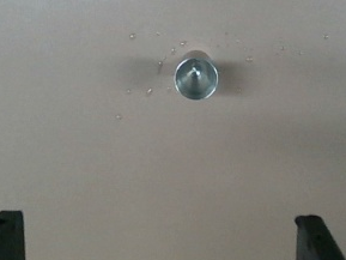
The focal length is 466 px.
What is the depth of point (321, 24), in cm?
61.7
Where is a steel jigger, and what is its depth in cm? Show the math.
Pixel: (195, 76)
Edge pixels: (180, 93), (211, 61)
Apparent span = sqrt((211 - 180)^2 + (93 - 61)^2) = 45 px
Real span ≈ 6.0 cm
Depth = focal length * real span / apparent span = 466 * 6.0 / 45 = 62.1 cm
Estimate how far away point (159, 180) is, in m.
0.649
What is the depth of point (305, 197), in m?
0.647
